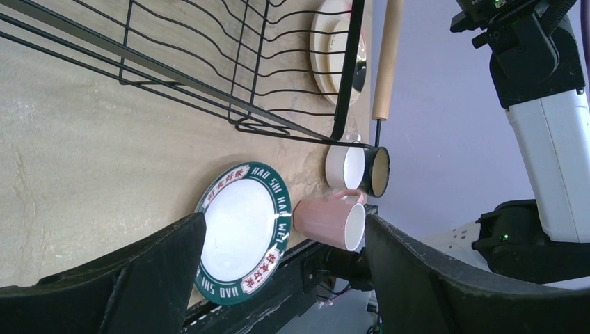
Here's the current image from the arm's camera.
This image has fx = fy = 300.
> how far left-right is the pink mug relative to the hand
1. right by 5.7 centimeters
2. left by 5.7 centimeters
1
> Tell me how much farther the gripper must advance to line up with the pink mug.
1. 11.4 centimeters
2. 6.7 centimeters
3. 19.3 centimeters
3
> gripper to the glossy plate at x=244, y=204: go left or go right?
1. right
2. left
2
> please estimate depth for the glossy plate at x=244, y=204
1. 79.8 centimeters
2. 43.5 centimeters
2
